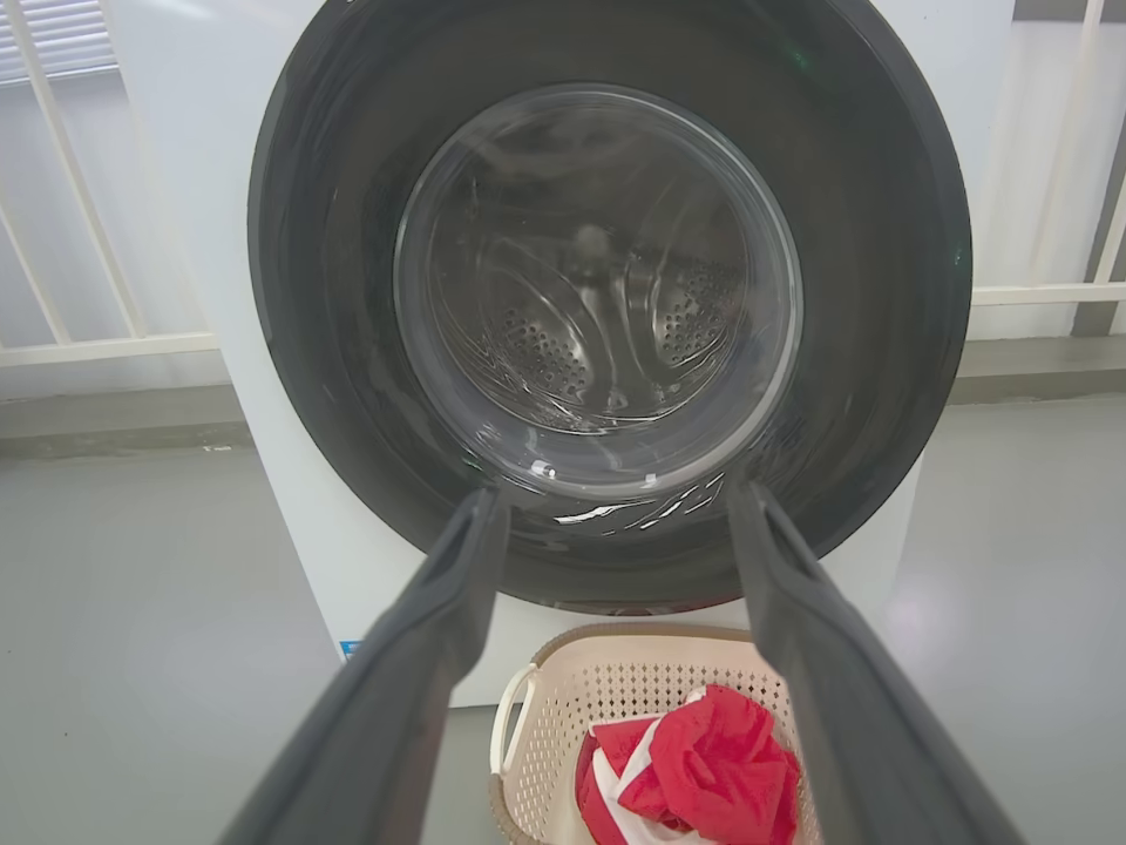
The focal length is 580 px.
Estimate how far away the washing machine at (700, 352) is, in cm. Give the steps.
True span ≈ 53.8 cm
Edges: (223, 352), (960, 352)
Span in pixels = 960 - 223 = 737 px
Distance = focal length * true span / span in pixels = 580 * 53.8 / 737 = 42.3 cm
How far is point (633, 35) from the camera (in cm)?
34.8
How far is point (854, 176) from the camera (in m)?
0.37
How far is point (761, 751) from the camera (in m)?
0.50
